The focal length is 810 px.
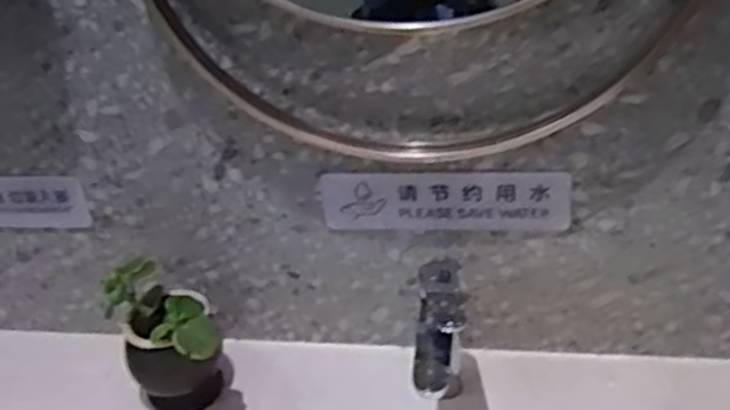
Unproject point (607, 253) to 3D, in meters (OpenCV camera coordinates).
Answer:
(0.285, 0.057, 0.963)

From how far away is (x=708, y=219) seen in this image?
0.92 metres

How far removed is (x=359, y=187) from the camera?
0.96 m

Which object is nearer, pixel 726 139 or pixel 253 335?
pixel 726 139

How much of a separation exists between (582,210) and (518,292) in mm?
138

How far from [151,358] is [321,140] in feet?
1.17

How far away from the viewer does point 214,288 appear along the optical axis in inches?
42.77

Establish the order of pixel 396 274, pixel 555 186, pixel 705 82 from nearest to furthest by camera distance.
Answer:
pixel 705 82 < pixel 555 186 < pixel 396 274

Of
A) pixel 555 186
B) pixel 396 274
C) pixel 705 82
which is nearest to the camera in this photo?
pixel 705 82

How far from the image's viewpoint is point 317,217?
99.9 cm

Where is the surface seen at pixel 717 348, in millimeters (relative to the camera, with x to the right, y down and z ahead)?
(427, 174, 1000)

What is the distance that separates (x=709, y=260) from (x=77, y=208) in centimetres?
77.9

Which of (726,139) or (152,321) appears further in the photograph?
(152,321)

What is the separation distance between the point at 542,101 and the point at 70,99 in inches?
21.59

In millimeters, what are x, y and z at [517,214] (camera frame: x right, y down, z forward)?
(178, 11, 952)

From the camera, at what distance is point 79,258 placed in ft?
3.54

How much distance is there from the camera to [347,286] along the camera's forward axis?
41.42 inches

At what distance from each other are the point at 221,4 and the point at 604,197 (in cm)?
47.8

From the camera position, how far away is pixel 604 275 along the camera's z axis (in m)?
0.98

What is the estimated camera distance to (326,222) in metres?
1.00

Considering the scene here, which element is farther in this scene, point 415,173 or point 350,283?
point 350,283

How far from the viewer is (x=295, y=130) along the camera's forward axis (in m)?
0.92

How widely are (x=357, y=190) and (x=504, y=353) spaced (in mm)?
299
